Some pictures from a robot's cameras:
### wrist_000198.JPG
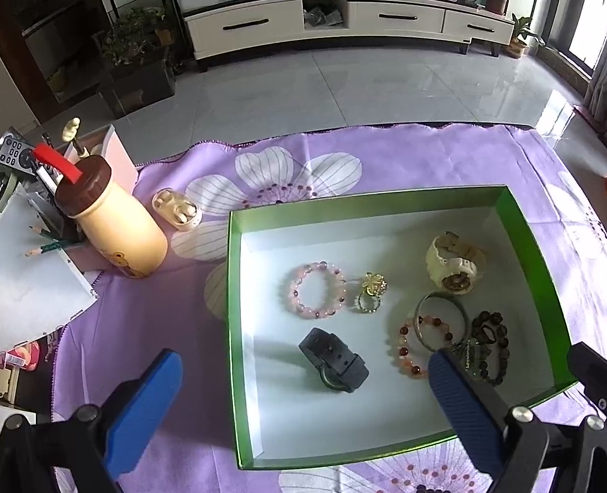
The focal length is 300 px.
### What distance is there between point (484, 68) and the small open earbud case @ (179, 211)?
They're about 2.037 m apart.

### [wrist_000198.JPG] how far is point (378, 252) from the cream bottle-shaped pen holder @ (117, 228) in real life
The distance is about 0.263 m.

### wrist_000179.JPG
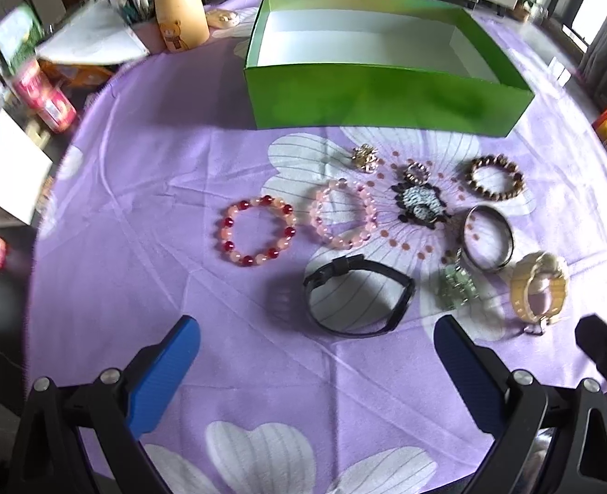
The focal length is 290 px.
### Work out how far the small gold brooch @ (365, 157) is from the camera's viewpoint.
That's 0.225 m.

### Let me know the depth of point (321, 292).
Approximately 0.202 m.

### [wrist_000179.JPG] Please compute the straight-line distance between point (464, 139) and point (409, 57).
Best guess: 0.146 m.

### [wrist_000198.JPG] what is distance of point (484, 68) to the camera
Roughly 1.432 m from the viewpoint.

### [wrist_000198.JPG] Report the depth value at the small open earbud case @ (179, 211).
0.340 m.

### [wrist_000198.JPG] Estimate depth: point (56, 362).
It's about 0.255 m away.

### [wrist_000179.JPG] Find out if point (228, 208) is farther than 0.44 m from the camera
no

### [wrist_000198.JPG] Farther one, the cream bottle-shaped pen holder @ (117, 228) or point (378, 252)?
Point (378, 252) is farther.

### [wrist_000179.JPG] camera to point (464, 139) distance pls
0.247 m or so.

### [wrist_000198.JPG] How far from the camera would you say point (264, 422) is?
Estimated at 0.229 m.

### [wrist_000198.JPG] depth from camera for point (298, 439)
Its depth is about 0.220 m.

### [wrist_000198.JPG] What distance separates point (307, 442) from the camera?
Somewhere near 0.219 m.

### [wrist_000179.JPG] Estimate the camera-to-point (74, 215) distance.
It's about 0.230 m away.

